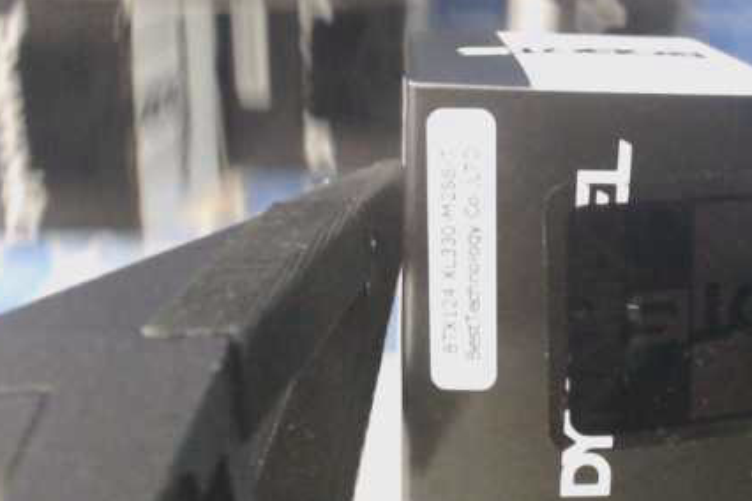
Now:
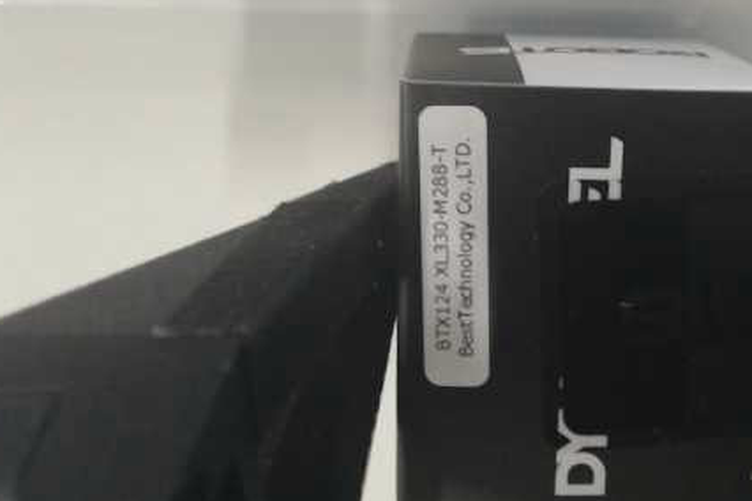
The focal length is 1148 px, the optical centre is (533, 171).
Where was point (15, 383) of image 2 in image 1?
on the gripper
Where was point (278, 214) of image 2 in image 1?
on the gripper
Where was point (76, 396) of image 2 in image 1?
on the gripper
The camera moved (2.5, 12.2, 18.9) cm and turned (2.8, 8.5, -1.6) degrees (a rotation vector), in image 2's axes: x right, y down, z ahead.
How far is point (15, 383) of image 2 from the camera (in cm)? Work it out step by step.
Match in image 1: it moves with the camera, so can't triangulate
Estimated depth ~ 8.4 cm
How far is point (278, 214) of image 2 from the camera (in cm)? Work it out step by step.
Match in image 1: it moves with the camera, so can't triangulate
Estimated depth ~ 12.8 cm
